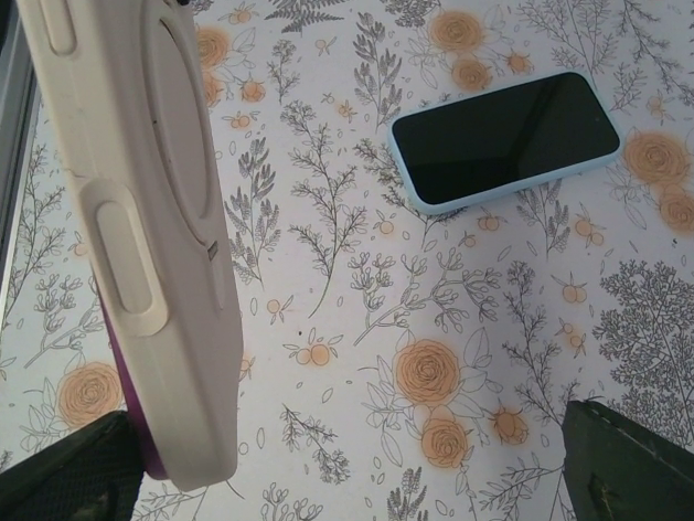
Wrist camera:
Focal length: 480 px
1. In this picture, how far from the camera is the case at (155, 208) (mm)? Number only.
81
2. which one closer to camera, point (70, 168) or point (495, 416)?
point (70, 168)
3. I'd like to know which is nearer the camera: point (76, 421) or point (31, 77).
point (76, 421)
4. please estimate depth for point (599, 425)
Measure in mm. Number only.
83
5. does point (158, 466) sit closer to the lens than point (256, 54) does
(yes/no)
yes
